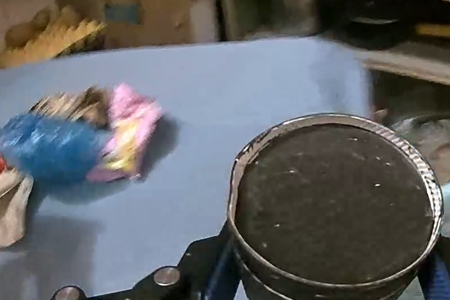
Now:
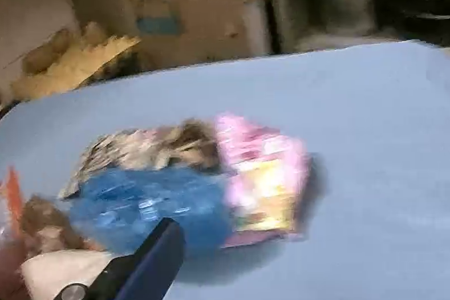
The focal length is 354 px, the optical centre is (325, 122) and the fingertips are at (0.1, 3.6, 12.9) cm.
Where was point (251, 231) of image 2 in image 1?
[107, 170]
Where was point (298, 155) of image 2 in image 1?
[153, 117]
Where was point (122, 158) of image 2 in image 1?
[50, 114]
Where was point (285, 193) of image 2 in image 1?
[135, 143]
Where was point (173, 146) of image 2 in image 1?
[82, 107]
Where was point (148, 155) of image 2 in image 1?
[66, 113]
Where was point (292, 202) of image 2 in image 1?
[138, 150]
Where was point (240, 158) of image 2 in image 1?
[118, 118]
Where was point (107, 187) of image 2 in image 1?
[17, 121]
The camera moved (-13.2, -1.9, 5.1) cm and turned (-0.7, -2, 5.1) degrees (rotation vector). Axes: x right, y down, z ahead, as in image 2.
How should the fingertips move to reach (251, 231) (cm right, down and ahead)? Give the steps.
Match in image 1: (107, 170)
Lens distortion: too large to triangulate
Depth by eye ≈ 23.2 cm
Right of the camera ≈ -5.1 cm
Down from the camera ≈ 7.5 cm
From the fingertips = (right, down, depth) - fingertips = (-5.1, 7.5, 23.2) - (0.1, 3.6, 12.9) = (-5.2, 3.9, 10.3) cm
Between the fingers? no
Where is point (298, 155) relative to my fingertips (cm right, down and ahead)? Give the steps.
Match in image 1: (153, 117)
Lens distortion: too large to triangulate
Depth by eye ≈ 26.7 cm
Right of the camera = (x - centre x) * depth / focal length = (298 - 325) * 26.7 / 354 = -2.0 cm
Down from the camera = (y - centre y) * depth / focal length = (155 - 122) * 26.7 / 354 = 2.5 cm
From the fingertips = (right, down, depth) - fingertips = (-2.0, 2.5, 26.7) - (0.1, 3.6, 12.9) = (-2.1, -1.1, 13.8) cm
Between the fingers? no
